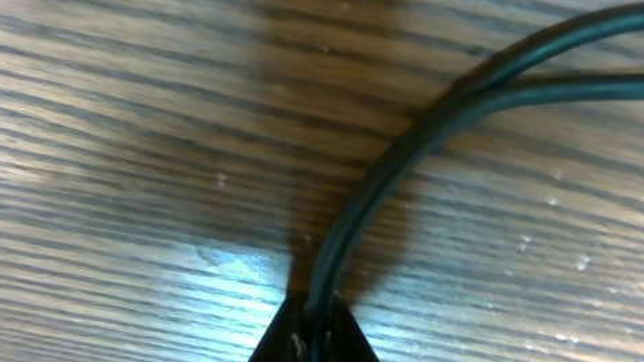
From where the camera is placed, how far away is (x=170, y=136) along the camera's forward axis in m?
0.079

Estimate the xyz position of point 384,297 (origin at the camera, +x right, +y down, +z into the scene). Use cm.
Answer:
(1.3, 2.4, 9.3)

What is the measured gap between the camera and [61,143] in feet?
0.265

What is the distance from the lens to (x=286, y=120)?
0.252 feet

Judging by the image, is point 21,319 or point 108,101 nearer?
point 108,101

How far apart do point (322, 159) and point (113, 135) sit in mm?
38

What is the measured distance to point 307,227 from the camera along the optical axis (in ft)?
0.284

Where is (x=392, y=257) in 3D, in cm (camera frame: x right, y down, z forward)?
(1.4, 1.5, 8.9)

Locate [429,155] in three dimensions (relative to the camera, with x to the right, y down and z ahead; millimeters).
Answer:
(19, -4, 78)

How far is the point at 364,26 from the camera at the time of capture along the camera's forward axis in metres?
0.069

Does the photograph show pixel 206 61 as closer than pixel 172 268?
Yes

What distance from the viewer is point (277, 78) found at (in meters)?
0.073

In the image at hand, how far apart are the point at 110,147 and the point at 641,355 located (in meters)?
0.118

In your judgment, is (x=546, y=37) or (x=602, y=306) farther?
(x=602, y=306)

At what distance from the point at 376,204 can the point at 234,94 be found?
0.105 ft

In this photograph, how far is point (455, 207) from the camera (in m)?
0.083

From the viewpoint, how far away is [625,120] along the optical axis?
73 millimetres

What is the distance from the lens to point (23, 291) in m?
0.098

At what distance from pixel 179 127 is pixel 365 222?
3.8 centimetres

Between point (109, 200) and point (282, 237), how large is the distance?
3.5cm
